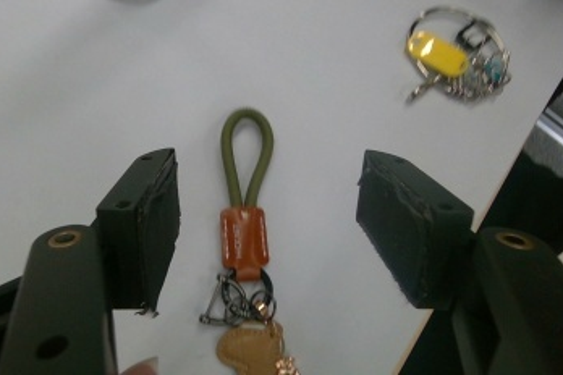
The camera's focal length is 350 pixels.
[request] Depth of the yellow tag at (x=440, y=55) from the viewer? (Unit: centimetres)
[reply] 26.2 centimetres
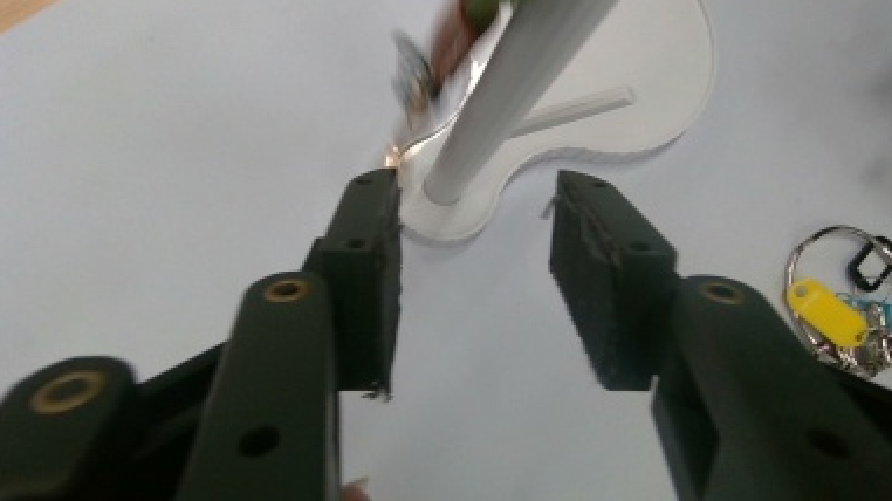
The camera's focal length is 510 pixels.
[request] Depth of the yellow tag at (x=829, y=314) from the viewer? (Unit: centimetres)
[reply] 29.2 centimetres
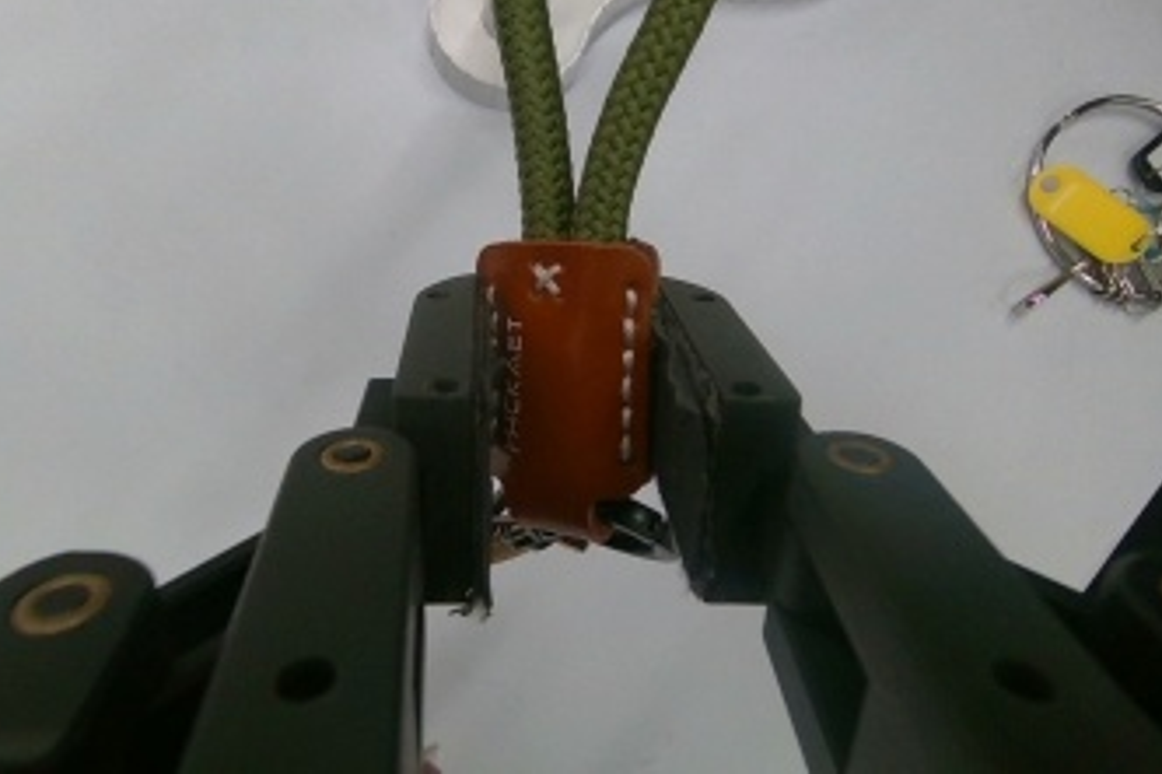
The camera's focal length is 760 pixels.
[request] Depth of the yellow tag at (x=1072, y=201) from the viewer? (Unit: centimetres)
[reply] 29.4 centimetres
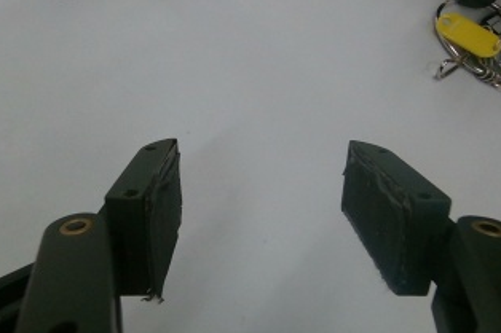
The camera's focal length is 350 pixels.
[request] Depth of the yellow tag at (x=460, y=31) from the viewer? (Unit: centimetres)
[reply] 24.9 centimetres
